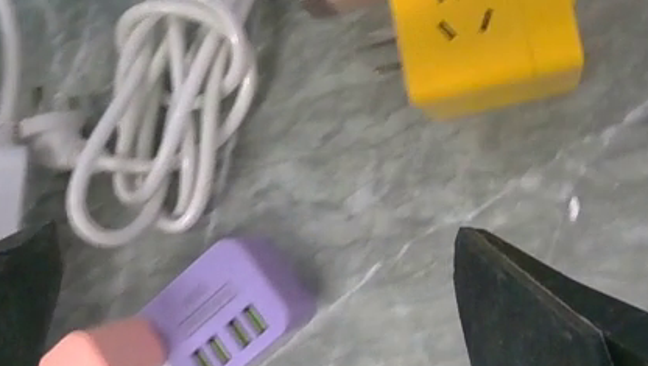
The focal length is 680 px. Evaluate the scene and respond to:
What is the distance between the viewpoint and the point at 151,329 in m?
0.295

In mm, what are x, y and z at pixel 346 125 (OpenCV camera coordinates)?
(10, -26, 307)

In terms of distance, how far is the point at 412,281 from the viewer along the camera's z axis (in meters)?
0.297

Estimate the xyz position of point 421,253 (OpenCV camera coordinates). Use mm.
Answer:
(41, 30, 296)

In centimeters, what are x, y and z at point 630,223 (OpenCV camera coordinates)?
(11.9, 1.6, 27.1)

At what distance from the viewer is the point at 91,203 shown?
1.145 feet

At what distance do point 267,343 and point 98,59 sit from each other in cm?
17.6

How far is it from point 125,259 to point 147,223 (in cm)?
4.4

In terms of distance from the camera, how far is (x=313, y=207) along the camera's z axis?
311mm

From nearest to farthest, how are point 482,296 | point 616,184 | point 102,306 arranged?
point 482,296 → point 616,184 → point 102,306

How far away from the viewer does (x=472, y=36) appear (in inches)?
9.18

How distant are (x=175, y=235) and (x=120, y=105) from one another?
7.2 cm

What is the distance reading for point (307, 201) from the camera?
312mm

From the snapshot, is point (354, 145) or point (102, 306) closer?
point (354, 145)

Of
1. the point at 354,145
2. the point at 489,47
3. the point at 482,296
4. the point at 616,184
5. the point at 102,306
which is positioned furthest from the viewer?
the point at 102,306

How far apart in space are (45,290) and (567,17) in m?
0.179

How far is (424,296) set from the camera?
0.295 m

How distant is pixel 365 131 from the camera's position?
305mm

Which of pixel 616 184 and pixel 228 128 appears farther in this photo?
pixel 228 128

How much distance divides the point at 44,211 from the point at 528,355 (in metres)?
0.312

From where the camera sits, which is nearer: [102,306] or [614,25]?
[614,25]

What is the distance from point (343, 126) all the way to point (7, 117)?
167 millimetres

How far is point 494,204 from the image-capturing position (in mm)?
287
